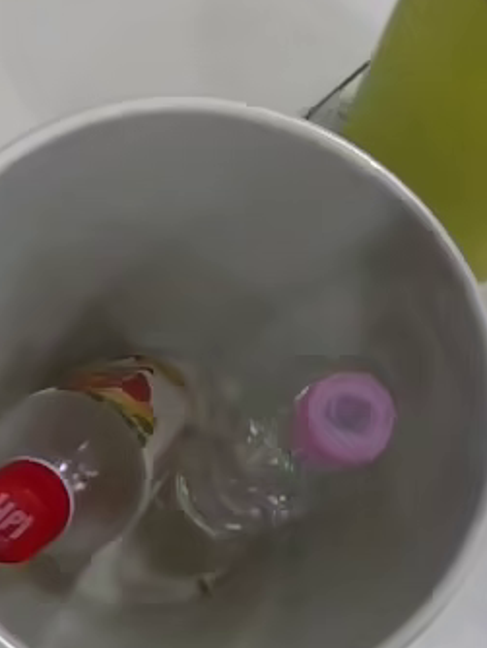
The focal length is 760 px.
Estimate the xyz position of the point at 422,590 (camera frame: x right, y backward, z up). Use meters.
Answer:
(0.061, -0.252, -0.091)

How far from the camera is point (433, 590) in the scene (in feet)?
0.809

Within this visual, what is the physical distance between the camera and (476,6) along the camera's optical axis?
13.30 inches

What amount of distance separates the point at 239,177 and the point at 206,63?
278 millimetres

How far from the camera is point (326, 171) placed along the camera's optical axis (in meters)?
0.293

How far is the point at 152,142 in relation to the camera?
0.282 metres

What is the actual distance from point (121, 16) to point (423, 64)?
25.1cm

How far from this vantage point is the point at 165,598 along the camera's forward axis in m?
0.397

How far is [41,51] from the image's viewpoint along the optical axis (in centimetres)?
52.6

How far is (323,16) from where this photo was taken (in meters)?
0.586

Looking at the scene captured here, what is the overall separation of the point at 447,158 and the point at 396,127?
0.035 metres

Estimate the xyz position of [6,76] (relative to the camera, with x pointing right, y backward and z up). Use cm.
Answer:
(-15.5, -51.4, 16.0)

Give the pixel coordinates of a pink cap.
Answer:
(342,418)

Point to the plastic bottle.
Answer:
[61, 486]

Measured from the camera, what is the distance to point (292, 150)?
0.949 feet
